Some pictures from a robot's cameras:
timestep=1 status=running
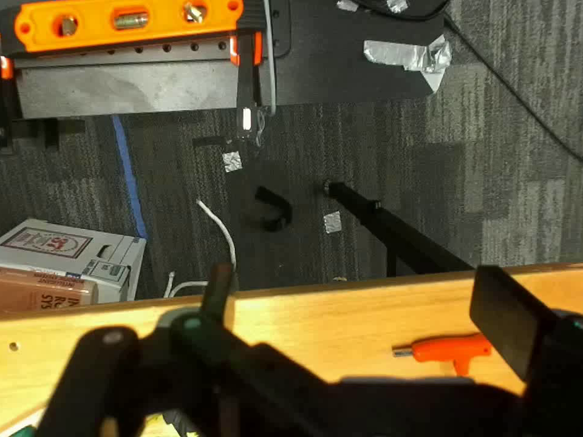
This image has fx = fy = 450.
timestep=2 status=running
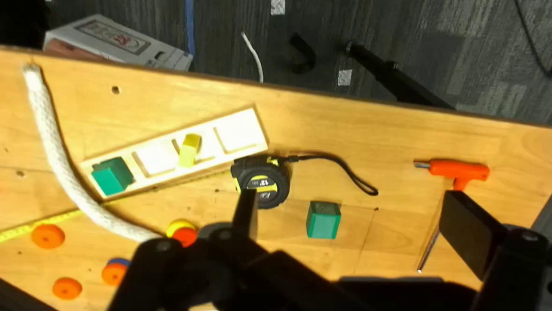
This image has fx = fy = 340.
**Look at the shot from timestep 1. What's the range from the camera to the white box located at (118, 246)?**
It's 1.179 meters away.

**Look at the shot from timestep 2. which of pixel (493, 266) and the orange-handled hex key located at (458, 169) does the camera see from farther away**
The orange-handled hex key located at (458, 169) is the farther one.

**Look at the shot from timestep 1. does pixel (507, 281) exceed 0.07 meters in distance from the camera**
yes

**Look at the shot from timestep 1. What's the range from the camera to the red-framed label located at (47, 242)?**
1.102 meters from the camera.

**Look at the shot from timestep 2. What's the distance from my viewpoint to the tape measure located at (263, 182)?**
About 0.397 meters from the camera.

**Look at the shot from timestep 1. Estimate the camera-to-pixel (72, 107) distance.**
I'd estimate 0.427 meters.

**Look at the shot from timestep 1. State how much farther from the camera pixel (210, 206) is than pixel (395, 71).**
0.833 meters behind.

